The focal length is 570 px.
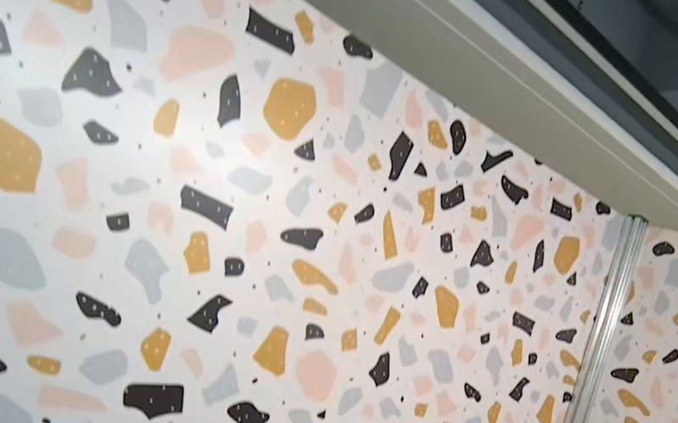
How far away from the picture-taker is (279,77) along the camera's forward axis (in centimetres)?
65.8

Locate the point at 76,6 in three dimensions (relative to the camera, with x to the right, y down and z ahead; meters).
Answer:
(-0.203, -0.152, 0.575)

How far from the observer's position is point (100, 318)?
597 mm

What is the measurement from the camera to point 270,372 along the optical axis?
677 mm

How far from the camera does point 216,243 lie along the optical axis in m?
0.641

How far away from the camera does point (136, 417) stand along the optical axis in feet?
2.023

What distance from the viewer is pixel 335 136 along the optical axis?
0.691 meters

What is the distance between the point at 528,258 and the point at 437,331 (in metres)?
0.193

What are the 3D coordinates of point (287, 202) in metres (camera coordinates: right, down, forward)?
(-0.050, -0.006, 0.670)

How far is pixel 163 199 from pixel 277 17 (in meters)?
0.207

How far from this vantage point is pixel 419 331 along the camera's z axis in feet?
2.522

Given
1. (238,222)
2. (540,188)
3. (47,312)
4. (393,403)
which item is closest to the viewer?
(47,312)

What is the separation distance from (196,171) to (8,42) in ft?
0.525

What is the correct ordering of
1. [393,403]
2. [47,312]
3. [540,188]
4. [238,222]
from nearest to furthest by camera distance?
[47,312], [238,222], [393,403], [540,188]

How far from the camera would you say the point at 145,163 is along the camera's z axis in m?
0.605

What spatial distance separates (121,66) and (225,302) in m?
0.223

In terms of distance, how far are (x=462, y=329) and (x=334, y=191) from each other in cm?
27.2

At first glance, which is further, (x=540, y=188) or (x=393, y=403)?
(x=540, y=188)

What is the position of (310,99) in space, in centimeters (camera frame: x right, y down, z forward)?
(-2.2, -10.9, 67.5)

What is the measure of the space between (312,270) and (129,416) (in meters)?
0.228

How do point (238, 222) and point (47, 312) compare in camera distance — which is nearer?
point (47, 312)

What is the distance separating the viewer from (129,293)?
60.7cm

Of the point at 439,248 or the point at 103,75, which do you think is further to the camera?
the point at 439,248
